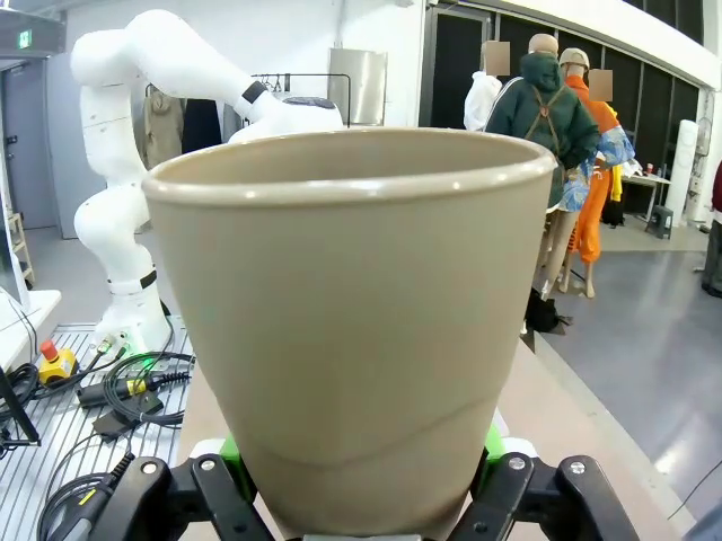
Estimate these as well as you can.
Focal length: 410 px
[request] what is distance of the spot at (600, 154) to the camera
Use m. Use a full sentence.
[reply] The z-distance from the camera to the spot at (600, 154) is 1.87 metres.
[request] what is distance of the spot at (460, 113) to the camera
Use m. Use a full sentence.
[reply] The z-distance from the camera to the spot at (460, 113) is 3.85 metres.
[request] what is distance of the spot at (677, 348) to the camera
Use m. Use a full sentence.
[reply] The z-distance from the camera to the spot at (677, 348) is 2.09 metres.
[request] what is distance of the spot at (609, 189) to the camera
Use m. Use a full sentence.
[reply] The z-distance from the camera to the spot at (609, 189) is 2.38 metres.
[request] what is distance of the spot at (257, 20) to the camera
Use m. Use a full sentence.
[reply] The z-distance from the camera to the spot at (257, 20) is 3.00 metres.
